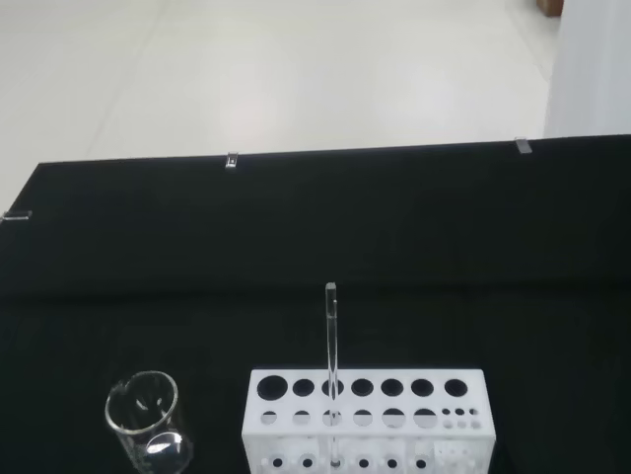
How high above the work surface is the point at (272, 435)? 3 inches.
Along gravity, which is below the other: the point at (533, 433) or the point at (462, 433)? The point at (533, 433).
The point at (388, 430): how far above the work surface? 3 inches.
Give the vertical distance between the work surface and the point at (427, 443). 3 inches.
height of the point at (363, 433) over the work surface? 3 inches.
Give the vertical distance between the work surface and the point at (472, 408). 3 inches.
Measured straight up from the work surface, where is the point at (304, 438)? 3 inches.
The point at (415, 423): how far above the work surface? 3 inches.
